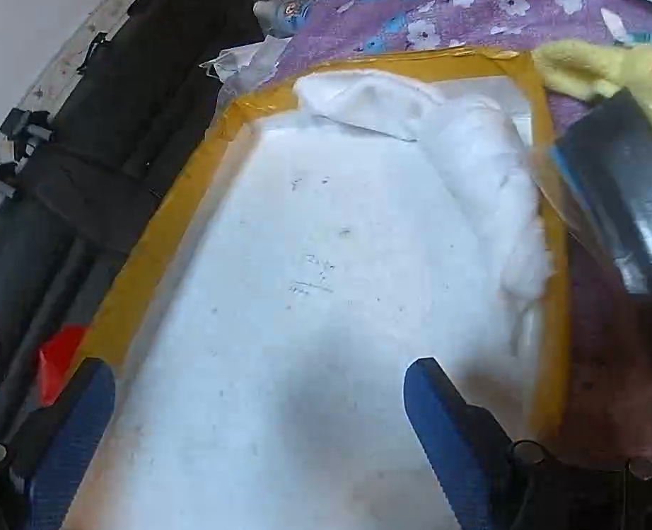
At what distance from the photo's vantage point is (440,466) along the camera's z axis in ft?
0.291

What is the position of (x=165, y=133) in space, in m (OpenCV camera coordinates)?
(-0.419, -0.350, 1.059)

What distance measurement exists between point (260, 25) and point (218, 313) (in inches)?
47.35

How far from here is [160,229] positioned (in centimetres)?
21.8

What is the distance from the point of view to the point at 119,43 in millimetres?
1062

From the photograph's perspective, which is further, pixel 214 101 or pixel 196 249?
pixel 214 101

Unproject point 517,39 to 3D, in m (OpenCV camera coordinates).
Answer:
(0.084, -0.092, 0.153)

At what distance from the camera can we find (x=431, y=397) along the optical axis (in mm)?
98

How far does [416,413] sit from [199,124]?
1.110 meters

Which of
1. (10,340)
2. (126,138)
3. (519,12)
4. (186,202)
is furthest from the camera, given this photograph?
(126,138)

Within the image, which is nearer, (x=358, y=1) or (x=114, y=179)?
(x=358, y=1)

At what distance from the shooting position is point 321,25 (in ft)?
1.011

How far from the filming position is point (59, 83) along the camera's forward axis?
1076 millimetres

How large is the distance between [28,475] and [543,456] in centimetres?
10.0

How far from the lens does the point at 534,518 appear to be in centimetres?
5.9

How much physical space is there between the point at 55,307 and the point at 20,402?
0.914 ft

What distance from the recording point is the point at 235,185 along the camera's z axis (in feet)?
0.776

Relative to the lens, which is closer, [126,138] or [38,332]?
[38,332]

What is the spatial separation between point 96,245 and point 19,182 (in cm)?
29.4

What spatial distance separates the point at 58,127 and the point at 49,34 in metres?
0.382

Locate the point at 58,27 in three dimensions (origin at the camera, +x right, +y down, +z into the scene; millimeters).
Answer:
(-824, -759, 1033)

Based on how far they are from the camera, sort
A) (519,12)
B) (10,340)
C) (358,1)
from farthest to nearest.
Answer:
(10,340) > (358,1) > (519,12)

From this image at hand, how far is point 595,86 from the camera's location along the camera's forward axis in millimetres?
118
